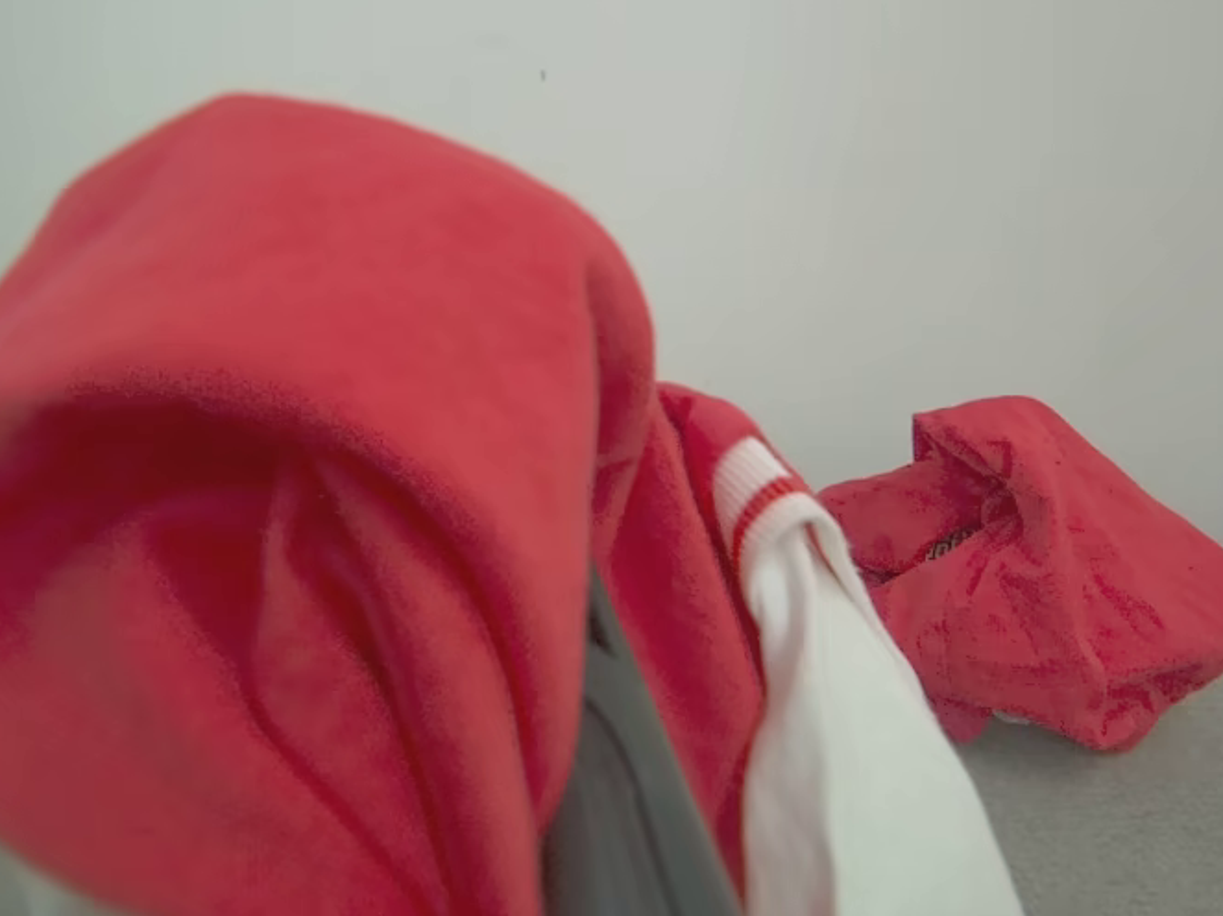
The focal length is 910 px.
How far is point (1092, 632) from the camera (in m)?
0.330
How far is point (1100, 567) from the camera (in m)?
0.338
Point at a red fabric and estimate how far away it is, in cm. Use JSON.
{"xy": [1077, 614], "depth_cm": 32.2}
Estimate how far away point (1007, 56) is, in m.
0.605
